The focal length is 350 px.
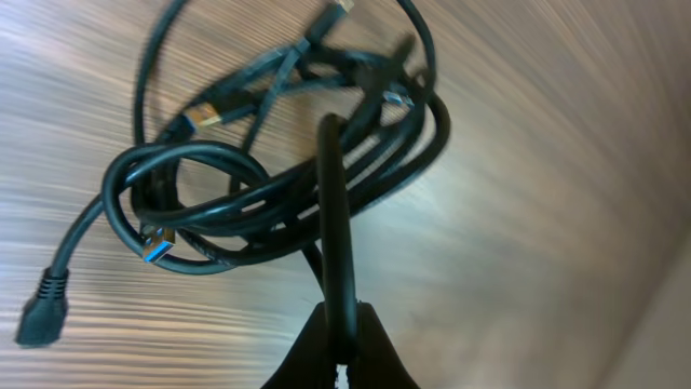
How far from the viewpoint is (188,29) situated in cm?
19.1

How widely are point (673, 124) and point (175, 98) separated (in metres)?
0.708

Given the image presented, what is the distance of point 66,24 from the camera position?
166mm

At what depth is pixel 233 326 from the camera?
0.881 feet

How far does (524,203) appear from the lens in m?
0.409

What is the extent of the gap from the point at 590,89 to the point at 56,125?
491 mm

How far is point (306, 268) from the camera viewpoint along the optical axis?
28.4cm

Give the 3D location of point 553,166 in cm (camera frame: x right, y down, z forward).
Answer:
(24.6, -3.4, 41.4)

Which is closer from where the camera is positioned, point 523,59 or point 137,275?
point 137,275

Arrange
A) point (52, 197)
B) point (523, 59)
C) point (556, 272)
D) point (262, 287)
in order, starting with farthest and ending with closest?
point (556, 272) → point (523, 59) → point (262, 287) → point (52, 197)

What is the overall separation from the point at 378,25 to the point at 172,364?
0.937 ft

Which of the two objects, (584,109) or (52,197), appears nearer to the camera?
(52,197)

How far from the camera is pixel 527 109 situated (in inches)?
14.01

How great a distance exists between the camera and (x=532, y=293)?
1.631 feet

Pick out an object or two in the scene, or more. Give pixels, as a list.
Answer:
- cables (217, 217)

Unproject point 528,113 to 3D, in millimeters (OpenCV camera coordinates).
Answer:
(188, -84, 359)

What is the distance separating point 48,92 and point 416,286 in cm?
32.4

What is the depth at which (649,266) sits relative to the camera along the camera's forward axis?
0.720m
